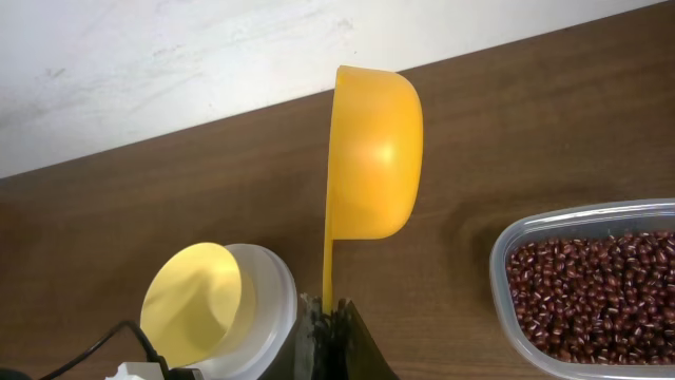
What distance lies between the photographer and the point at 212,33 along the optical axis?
1.529 ft

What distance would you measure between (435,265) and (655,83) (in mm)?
310

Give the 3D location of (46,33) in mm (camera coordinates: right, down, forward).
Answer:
(-402, -219, 475)

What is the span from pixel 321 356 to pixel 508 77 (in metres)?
0.464

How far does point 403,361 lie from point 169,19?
498 mm

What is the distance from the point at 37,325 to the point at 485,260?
25.25 inches

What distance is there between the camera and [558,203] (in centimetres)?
34.0

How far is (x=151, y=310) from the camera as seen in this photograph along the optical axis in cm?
35.1

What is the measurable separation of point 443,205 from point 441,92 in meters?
0.171

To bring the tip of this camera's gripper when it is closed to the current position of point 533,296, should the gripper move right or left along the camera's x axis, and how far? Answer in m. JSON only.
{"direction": "right", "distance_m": 0.153}

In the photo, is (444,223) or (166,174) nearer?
(444,223)

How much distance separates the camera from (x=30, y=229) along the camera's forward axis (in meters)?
0.656

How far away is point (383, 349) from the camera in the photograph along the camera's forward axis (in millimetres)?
329

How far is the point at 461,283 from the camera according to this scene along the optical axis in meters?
0.335

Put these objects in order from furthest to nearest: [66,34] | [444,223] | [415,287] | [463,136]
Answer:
[66,34] > [463,136] > [444,223] > [415,287]

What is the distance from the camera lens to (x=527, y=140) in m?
0.385

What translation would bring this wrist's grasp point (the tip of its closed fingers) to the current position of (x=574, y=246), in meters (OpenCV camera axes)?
(0.192, 0.011, 0.177)

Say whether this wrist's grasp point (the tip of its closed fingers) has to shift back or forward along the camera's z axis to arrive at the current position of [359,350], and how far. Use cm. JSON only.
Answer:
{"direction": "back", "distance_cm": 3.1}

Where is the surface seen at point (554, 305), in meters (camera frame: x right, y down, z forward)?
(0.165, 0.087, 0.256)

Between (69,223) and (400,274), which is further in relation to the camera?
(69,223)

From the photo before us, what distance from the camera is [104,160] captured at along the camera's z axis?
2.233 feet

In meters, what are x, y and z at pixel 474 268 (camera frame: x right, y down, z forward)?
(0.138, 0.078, 0.337)

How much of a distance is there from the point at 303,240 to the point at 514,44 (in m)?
0.385

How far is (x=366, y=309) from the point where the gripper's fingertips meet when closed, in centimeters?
27.6

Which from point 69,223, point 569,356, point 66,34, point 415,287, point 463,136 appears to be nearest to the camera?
point 569,356

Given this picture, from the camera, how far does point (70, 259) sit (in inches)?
22.33

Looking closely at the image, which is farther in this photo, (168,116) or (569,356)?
(168,116)
